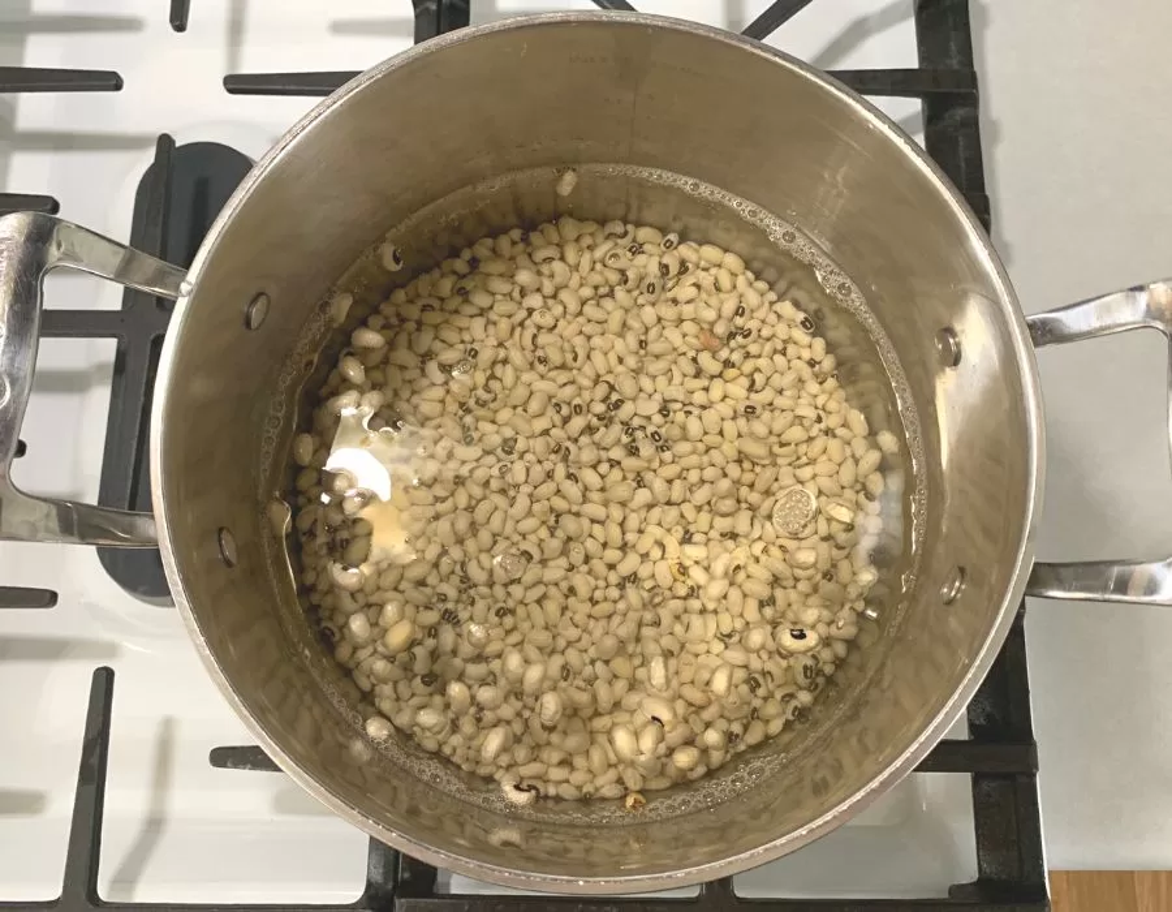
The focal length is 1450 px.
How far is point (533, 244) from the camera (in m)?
0.53
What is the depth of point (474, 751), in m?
0.48
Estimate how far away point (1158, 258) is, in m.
0.53
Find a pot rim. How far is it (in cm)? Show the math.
Position in the image: (879, 779)
Edges: (384, 838), (886, 115)
Apparent span = √((886 − 384)² + (838 − 115)²) = 880 px
True span ≈ 24.0 cm
Depth = focal length × true span / apparent span = 1450 × 24.0 / 880 = 39.5 cm
